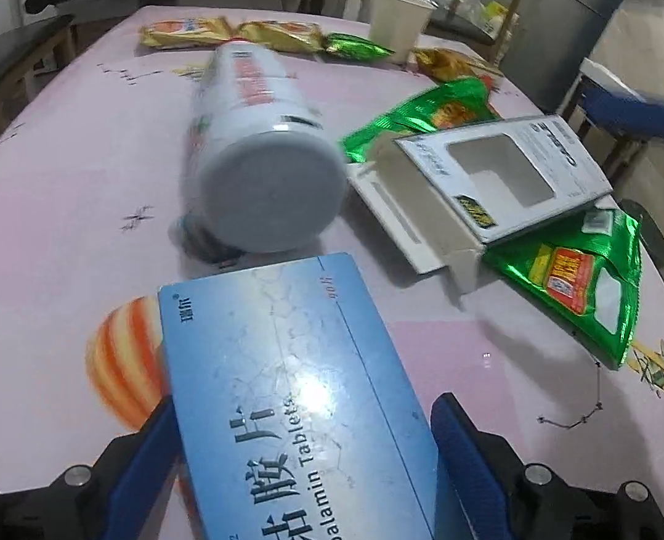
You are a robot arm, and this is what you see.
Distance from camera: which is greater, pixel (488, 232) or pixel (565, 167)?
pixel (565, 167)
I need the actual distance from pixel (613, 288) to pixel (148, 177), not the on-screen one. Measure in centimeters.
28.5
What distance separates pixel (613, 288) from the camera in centimeters?
18.9
Estimate depth: pixel (536, 145). Measure in centimeters.
23.3
